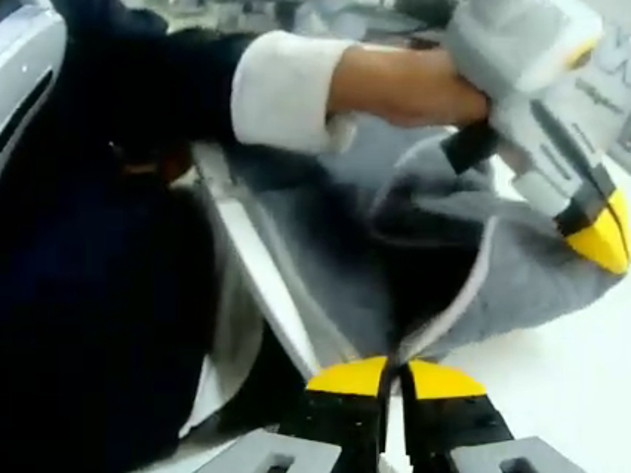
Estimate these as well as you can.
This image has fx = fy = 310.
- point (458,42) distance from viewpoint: 131 mm
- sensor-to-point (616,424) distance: 128 mm
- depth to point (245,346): 319 mm
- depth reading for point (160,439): 243 mm
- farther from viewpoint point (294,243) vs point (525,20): point (294,243)
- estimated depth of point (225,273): 361 mm
